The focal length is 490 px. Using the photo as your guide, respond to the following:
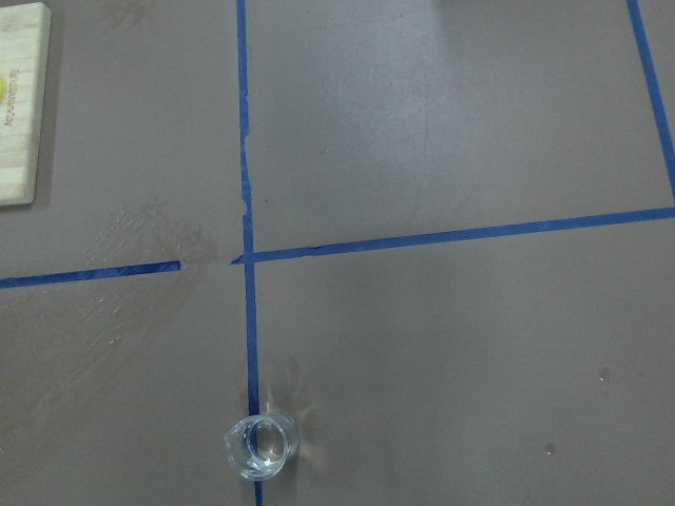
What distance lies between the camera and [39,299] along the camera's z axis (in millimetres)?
501

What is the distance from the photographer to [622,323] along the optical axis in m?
0.42

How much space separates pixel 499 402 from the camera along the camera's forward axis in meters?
0.42

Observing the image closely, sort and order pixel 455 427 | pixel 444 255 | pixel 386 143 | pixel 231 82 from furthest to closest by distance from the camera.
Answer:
pixel 231 82, pixel 386 143, pixel 444 255, pixel 455 427

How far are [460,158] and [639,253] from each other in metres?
0.18

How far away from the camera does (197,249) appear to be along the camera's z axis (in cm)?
48.9

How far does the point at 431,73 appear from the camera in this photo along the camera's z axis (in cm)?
49.2

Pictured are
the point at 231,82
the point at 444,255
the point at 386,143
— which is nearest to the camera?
the point at 444,255

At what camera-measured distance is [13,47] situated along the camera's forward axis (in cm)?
54.8

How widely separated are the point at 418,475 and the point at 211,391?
7.94 inches

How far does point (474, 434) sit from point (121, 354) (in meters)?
0.34

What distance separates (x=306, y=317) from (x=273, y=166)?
0.518 feet

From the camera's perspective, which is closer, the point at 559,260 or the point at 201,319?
the point at 559,260

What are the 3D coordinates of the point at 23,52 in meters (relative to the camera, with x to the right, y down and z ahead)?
(-0.354, -0.224, 0.545)

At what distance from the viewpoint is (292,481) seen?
17.06 inches

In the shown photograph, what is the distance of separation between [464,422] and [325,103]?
0.33 m

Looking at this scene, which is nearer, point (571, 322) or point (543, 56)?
point (571, 322)

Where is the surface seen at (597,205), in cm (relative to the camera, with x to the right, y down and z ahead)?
(23.6, -4.2, 44.5)

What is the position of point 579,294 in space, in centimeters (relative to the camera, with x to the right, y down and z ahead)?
(21.3, 3.8, 43.2)

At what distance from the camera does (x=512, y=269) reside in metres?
0.44

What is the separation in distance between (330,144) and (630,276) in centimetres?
30.2

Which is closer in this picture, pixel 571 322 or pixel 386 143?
pixel 571 322

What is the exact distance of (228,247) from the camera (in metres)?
0.48
